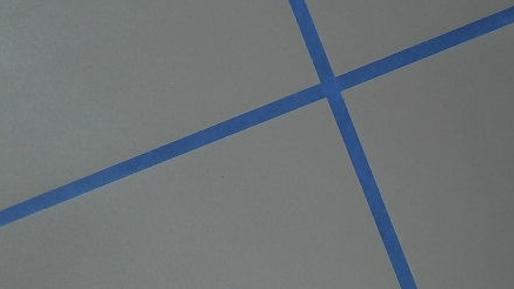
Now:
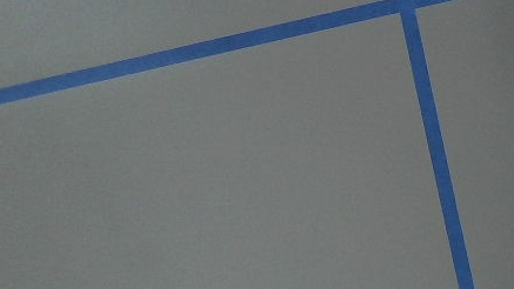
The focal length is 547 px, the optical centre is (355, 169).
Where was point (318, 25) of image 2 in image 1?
[249, 121]
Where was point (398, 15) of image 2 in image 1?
[325, 100]
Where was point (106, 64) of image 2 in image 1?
[52, 189]
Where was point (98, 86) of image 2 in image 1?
[48, 212]
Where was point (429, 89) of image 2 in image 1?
[367, 167]
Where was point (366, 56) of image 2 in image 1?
[300, 145]
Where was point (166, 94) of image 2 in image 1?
[114, 210]
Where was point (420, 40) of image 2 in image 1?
[350, 121]
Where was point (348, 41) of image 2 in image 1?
[281, 132]
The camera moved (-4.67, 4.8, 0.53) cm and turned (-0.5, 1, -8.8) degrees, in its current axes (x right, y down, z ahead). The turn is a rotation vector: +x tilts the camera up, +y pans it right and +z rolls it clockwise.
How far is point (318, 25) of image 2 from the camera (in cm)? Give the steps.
Same point in image 1: (249, 121)
Lens distortion: small
Without the rotation = (249, 121) rotated by (0.5, -1, 8.8) degrees = (248, 100)
Parallax in y = 100 - 25 = 75 px
Pixels from centre = 100 - 169 = -69 px
Depth = (focal length · move down - pixels from centre · move ahead) / parallax = (547 · 4.8 - (-69) · 0.53) / 75 = (2625.6 - (-36.57)) / 75 = 2662.17 / 75 = 35.5 cm
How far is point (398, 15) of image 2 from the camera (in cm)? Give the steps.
Same point in image 1: (325, 100)
Lens distortion: small
Without the rotation = (325, 100) rotated by (0.5, -1, 8.8) degrees = (327, 91)
Parallax in y = 91 - 15 = 76 px
Pixels from centre = 91 - 169 = -78 px
Depth = (focal length · move down - pixels from centre · move ahead) / parallax = (547 · 4.8 - (-78) · 0.53) / 76 = (2625.6 - (-41.34)) / 76 = 2666.94 / 76 = 35.1 cm
